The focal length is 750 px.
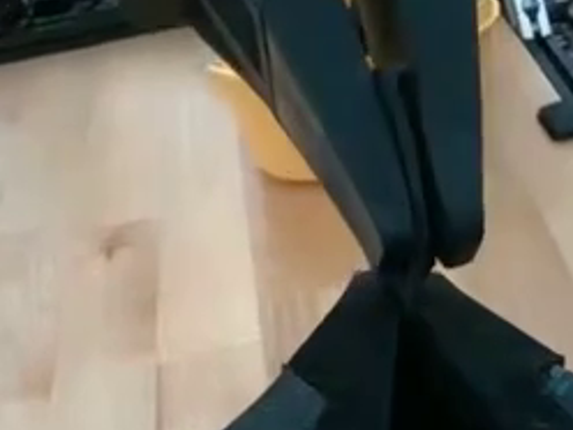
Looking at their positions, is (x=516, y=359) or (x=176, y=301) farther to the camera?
(x=176, y=301)

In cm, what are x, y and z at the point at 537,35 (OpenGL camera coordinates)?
(16.1, 11.5, -46.6)

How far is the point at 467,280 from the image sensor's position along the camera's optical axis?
13.17 inches

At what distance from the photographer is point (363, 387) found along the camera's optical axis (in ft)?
0.234

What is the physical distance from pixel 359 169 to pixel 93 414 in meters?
0.262

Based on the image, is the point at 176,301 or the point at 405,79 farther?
the point at 176,301

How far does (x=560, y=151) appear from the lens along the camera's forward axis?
38.5cm

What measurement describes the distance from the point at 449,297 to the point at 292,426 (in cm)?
3.9

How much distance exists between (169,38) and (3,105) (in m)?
0.123

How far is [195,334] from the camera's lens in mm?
341

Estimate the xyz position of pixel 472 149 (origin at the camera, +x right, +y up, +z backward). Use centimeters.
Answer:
(2.3, 0.8, -9.1)

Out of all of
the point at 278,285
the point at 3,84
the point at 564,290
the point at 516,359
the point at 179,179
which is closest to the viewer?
the point at 516,359

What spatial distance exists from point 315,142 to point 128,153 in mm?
367

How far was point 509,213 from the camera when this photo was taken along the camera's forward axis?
360 millimetres

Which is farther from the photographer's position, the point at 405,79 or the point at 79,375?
the point at 79,375

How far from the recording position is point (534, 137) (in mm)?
396

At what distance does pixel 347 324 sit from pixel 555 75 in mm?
391

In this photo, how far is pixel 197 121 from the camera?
1.514 feet

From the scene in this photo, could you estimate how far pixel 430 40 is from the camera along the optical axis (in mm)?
94

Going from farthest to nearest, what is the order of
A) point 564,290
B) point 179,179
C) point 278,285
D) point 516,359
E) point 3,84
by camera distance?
point 3,84
point 179,179
point 278,285
point 564,290
point 516,359

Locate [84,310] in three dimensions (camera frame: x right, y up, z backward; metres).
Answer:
(-0.095, -0.045, -0.364)

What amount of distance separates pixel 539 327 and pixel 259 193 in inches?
6.40

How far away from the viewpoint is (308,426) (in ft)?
0.211
